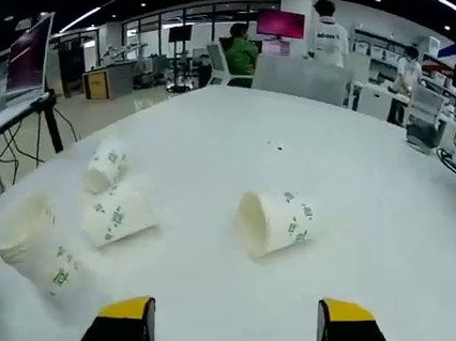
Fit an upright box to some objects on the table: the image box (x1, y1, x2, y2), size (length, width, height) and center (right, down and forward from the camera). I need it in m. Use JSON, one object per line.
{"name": "white paper cup", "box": [238, 191, 316, 258], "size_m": [0.069, 0.063, 0.068], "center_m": [0.053, 0.056, 0.239]}

